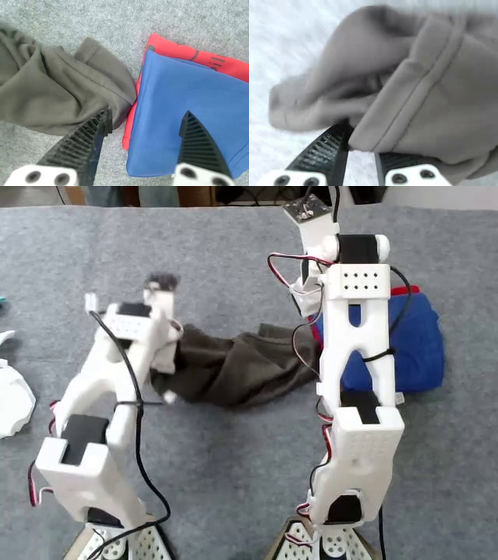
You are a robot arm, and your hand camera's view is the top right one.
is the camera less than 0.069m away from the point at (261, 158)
No.

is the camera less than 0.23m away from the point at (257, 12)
Yes.

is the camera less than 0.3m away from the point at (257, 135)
Yes.

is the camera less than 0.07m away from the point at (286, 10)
No.

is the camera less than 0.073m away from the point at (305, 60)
No.

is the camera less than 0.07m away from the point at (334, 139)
No.

